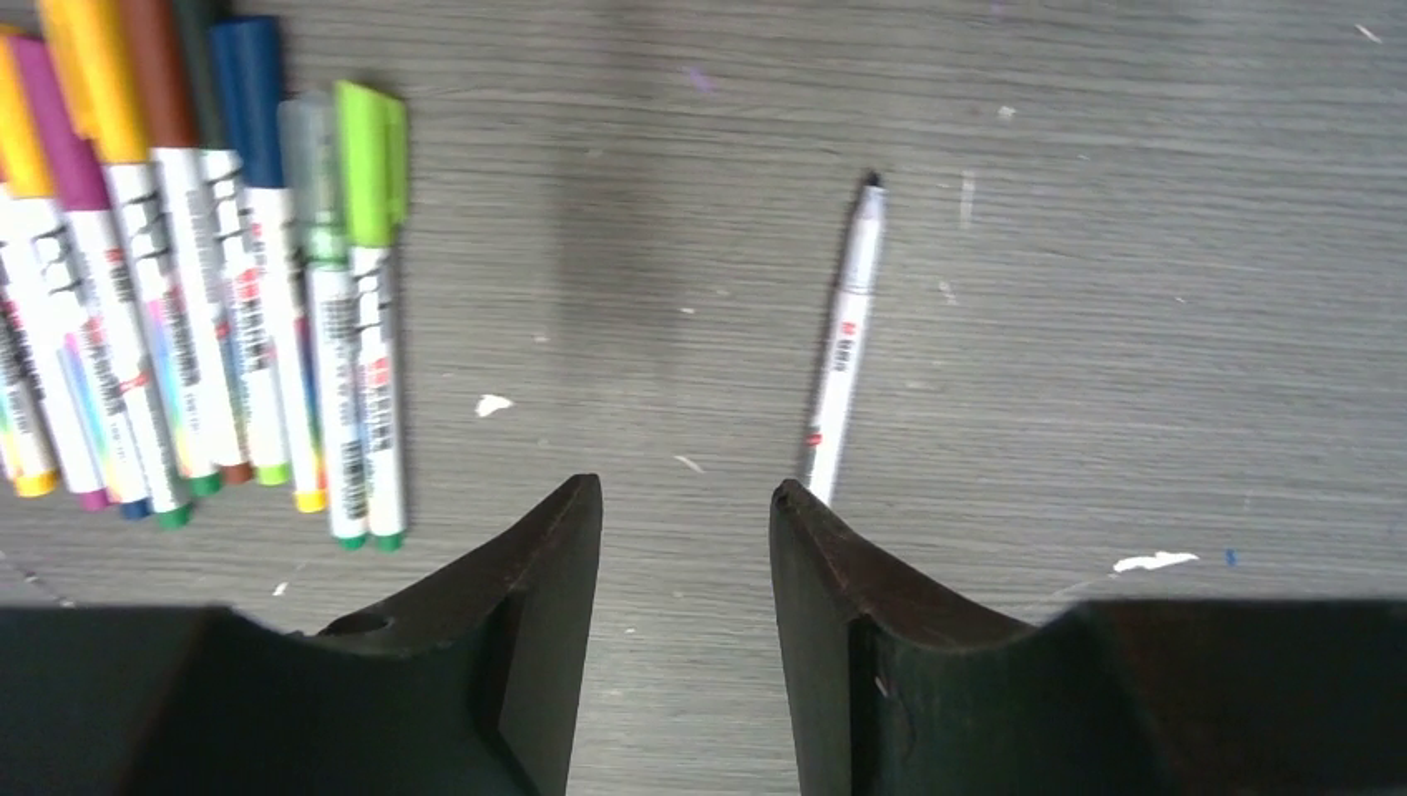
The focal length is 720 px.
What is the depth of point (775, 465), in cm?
23.4
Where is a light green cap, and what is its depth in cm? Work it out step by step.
Location: (369, 111)
Endpoints: (369, 88), (381, 248)
Size in the image = √((381 - 369)² + (248 - 88)²) = 160 px
Physical size ≈ 4.1 cm
Depth = focal length × physical size / size in the image = 720 × 4.1 / 160 = 18.4 cm
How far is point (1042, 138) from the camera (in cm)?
19.8
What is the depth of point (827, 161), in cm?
19.9
